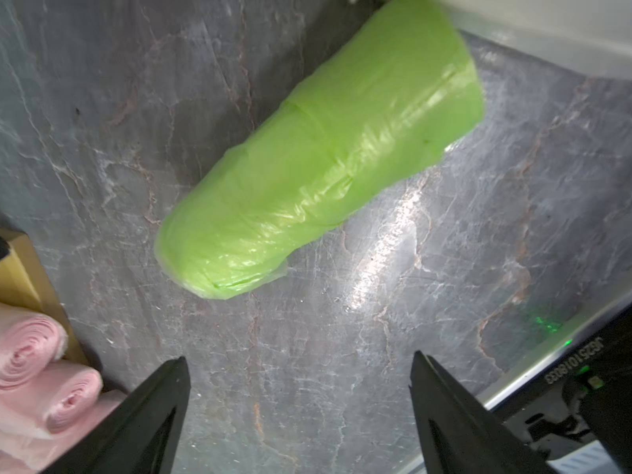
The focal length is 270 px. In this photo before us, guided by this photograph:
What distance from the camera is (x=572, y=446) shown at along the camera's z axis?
0.758 feet

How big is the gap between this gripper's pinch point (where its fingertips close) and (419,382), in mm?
41

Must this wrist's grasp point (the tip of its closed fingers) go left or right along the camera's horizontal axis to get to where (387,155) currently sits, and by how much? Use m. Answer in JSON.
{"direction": "right", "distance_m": 0.031}

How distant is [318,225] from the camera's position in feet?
0.356

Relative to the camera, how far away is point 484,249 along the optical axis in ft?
0.527

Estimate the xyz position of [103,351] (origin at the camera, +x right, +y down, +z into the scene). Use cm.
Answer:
(-19.9, 10.0, 23.5)

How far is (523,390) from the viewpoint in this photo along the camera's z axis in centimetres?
20.1

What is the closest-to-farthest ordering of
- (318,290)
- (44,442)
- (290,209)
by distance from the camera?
(290,209) < (318,290) < (44,442)

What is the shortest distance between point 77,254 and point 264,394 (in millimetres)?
190

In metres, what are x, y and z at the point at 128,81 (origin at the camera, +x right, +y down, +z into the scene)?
(-0.093, -0.072, 0.122)

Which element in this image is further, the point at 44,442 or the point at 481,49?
the point at 44,442

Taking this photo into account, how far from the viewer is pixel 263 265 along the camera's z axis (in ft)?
0.390

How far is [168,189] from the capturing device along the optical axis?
151mm

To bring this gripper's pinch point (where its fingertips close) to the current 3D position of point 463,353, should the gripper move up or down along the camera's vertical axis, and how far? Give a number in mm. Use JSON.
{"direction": "down", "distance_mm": 31}

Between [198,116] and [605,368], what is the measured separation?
248 millimetres

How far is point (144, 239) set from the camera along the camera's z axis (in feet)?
0.558

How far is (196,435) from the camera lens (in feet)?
0.996

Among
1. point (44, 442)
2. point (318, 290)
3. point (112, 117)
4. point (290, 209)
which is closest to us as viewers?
point (290, 209)

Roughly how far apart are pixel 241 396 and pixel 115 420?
221 mm

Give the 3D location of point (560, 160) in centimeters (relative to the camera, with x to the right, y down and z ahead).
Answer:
(11.5, -3.4, 13.5)

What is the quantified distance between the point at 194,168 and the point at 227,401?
0.223 meters

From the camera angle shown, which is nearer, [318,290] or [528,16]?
[528,16]

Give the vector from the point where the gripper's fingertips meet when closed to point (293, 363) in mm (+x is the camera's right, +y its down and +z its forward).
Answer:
(-13, 51, 129)

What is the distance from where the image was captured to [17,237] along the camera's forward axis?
0.167m

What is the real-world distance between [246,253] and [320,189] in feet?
0.139

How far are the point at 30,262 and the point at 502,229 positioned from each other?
311 millimetres
